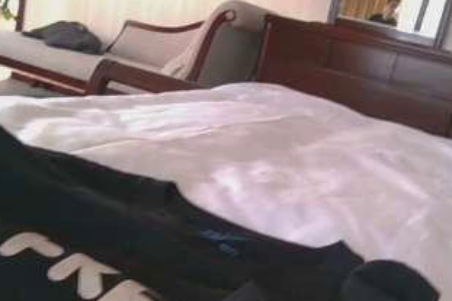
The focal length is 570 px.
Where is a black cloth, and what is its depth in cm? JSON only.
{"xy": [66, 34], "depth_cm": 357.6}
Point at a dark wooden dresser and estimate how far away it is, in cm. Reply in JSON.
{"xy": [398, 82], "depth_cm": 297.2}
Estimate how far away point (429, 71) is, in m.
2.909
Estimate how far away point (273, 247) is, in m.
0.493
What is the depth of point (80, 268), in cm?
35.1
